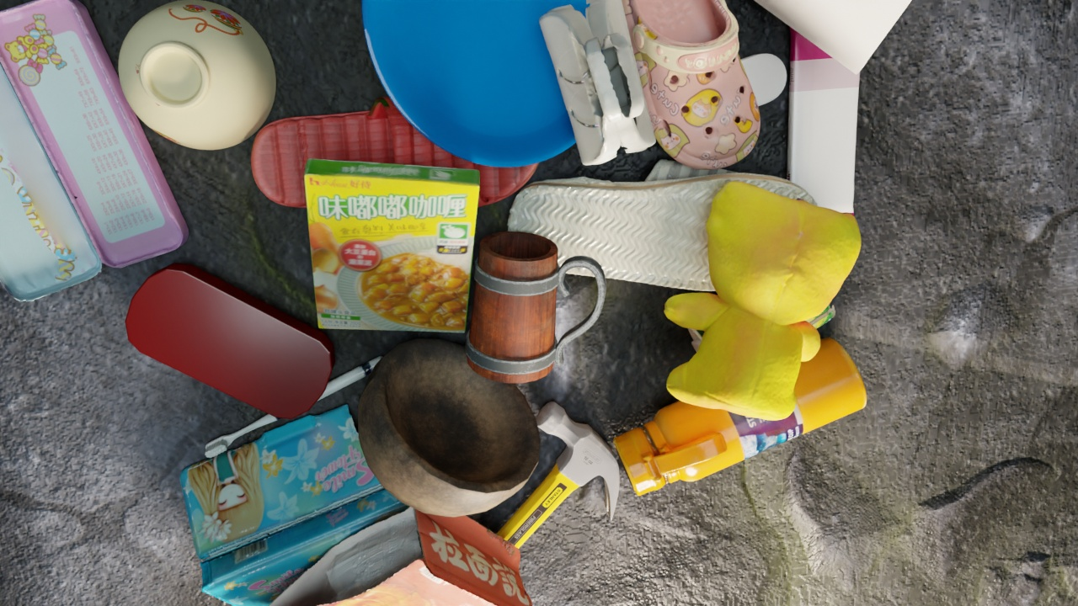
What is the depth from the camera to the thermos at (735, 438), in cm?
73.6
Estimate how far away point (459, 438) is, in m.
0.636
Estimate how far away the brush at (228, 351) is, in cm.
67.6
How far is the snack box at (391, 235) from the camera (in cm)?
64.4
